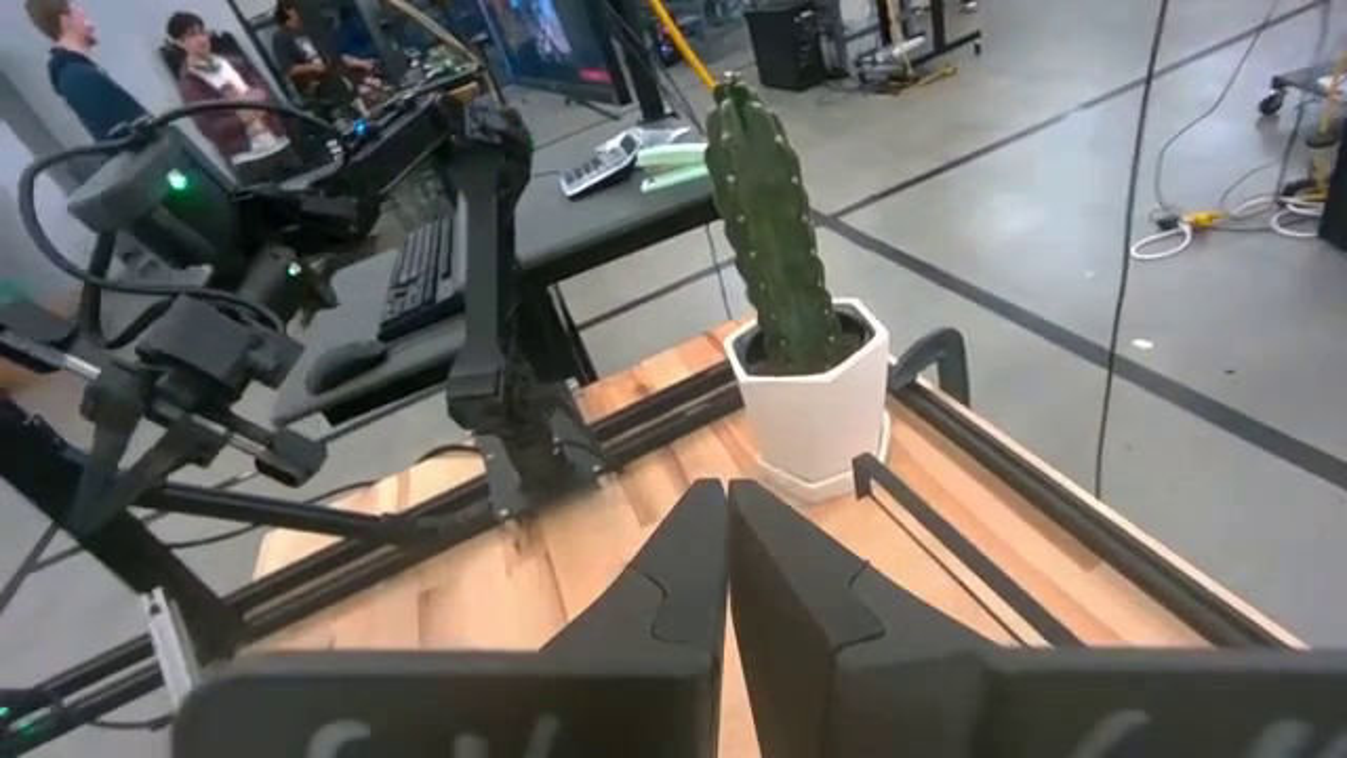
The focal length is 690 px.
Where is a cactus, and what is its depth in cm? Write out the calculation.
Pixel: (750, 156)
Opposite edges: (729, 239), (809, 214)
Size in pixels = sqrt((809 - 729)^2 + (239 - 214)^2) = 84 px
Physical size ≈ 6.5 cm
Depth = focal length * physical size / size in pixels = 690 * 6.5 / 84 = 53.4 cm
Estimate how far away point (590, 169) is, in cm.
116.8
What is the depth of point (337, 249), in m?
0.50
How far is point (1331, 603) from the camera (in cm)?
126.2
